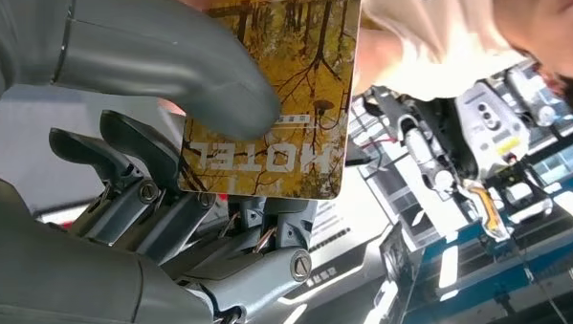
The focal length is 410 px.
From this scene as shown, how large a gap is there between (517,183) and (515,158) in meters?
0.12

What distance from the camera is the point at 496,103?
5.742 feet

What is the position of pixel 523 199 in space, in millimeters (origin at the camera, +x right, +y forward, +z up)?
(996, 1764, -158)

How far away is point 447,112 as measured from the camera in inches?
71.74

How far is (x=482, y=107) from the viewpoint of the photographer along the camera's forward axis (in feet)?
5.71

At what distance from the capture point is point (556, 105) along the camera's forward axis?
183.1 centimetres

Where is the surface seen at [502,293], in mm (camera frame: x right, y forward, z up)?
(1919, 3689, -1176)

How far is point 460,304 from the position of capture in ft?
12.57

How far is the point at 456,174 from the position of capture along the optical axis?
5.904ft

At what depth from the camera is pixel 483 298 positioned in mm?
3753

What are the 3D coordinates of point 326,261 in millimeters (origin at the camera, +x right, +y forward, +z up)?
(646, 6706, -1623)

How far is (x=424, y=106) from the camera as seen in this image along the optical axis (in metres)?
1.86

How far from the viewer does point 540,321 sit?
294.8 centimetres
